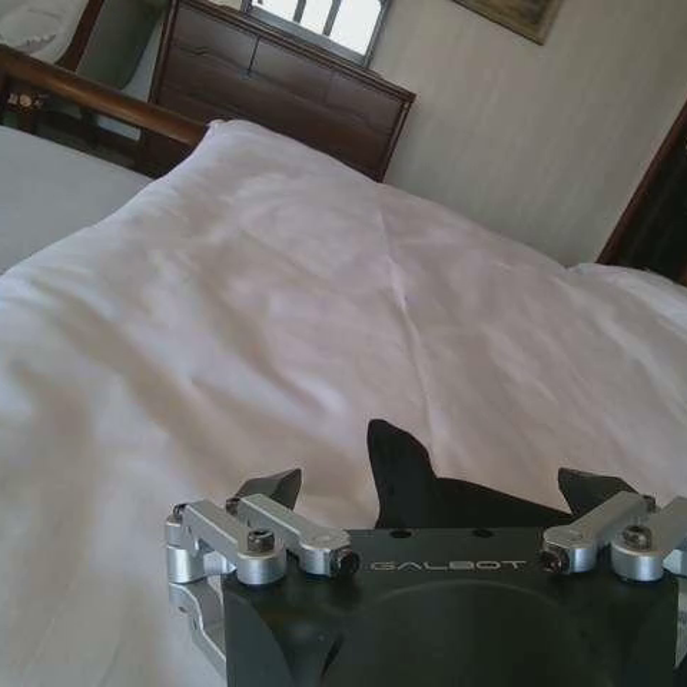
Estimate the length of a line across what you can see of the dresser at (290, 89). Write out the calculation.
True size ≈ 113.6 cm
Endpoints: (161, 46), (401, 127)
Size in pixels = √((401 − 161)² + (127 − 46)²) = 253 px
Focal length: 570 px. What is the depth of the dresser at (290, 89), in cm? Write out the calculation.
Distance = focal length × true size / size in pixels = 570 × 113.6 / 253 = 255.9 cm
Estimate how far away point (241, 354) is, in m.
0.376
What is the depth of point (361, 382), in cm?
39.8
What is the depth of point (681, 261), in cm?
353.4
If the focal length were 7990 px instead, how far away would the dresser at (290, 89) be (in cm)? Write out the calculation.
Distance = focal length × true size / size in pixels = 7990 × 113.6 / 253 = 3587.6 cm
